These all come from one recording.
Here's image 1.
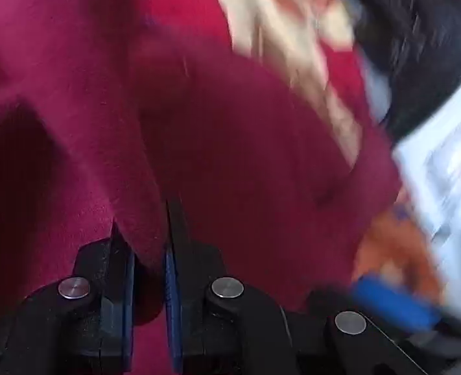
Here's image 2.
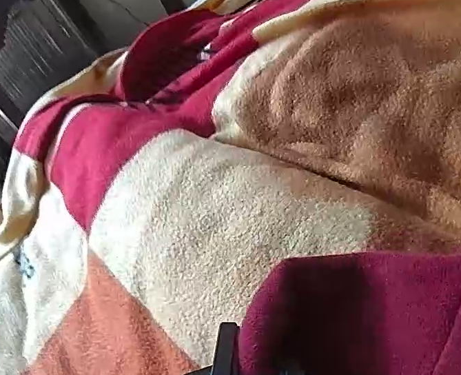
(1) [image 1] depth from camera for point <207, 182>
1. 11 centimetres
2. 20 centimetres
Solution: 2. 20 centimetres
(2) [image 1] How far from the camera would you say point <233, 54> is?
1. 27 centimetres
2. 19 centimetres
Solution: 1. 27 centimetres
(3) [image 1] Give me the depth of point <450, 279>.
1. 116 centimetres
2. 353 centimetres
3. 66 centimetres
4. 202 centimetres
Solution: 3. 66 centimetres
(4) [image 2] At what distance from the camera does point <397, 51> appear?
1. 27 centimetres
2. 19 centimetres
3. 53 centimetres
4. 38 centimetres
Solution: 2. 19 centimetres
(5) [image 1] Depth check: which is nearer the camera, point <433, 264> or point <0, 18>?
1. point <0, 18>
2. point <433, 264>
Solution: 1. point <0, 18>
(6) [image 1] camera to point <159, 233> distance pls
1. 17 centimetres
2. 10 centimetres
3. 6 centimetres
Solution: 2. 10 centimetres
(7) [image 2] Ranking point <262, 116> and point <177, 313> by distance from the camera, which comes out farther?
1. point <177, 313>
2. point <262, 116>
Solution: 2. point <262, 116>
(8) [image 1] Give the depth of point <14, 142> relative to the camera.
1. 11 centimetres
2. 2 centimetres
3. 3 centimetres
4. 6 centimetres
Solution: 1. 11 centimetres
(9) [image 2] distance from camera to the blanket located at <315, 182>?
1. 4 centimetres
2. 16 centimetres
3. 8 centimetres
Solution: 2. 16 centimetres
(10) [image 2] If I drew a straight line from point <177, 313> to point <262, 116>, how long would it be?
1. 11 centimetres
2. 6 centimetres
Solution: 1. 11 centimetres
